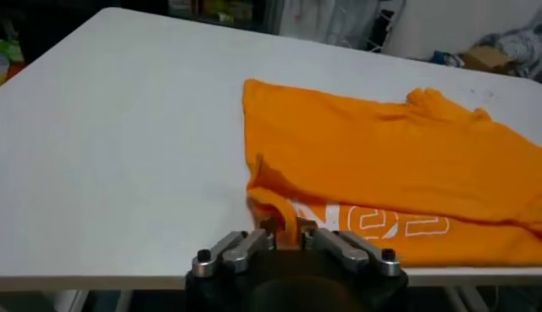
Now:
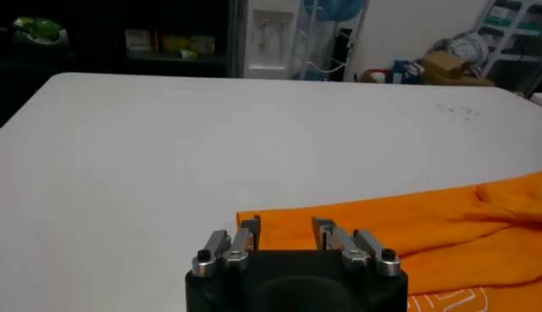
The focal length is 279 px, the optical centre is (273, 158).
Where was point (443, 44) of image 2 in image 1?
[491, 39]
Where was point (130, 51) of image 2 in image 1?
[172, 8]
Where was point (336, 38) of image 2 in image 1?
[376, 19]
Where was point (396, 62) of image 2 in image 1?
[436, 53]
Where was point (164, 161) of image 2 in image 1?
[192, 86]
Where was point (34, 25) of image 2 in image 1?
out of view
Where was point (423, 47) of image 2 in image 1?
[467, 41]
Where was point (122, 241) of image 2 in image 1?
[150, 133]
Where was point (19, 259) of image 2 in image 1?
[72, 131]
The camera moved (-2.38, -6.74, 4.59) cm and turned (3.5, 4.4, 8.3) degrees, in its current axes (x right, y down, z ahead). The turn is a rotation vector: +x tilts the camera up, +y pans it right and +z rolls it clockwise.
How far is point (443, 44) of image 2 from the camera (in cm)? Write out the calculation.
Match in image 1: (491, 39)
Lens distortion: small
Without the rotation = (491, 39) rotated by (-3.5, -4.4, -8.3) degrees = (437, 38)
Disparity in x = 437 − 443 = -6 px, too small to triangulate
Depth ≈ 234.0 cm
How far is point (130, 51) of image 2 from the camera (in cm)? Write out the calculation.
Match in image 1: (172, 8)
Lens distortion: small
Without the rotation = (172, 8) rotated by (-3.5, -4.4, -8.3) degrees = (131, 42)
Disparity in y = 42 − 51 = -9 px, too small to triangulate
Depth ≈ 162.2 cm
